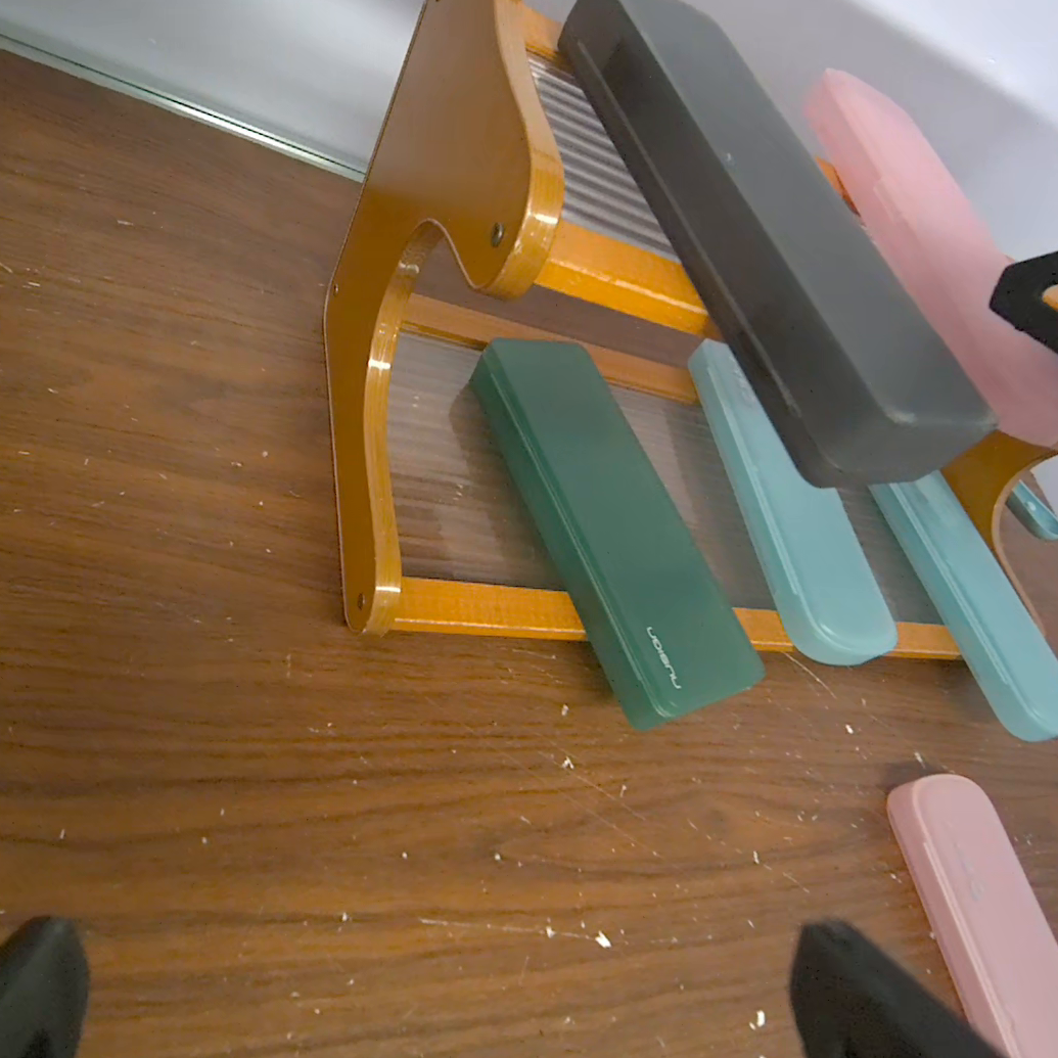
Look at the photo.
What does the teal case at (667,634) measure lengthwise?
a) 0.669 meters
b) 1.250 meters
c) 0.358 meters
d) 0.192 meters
d
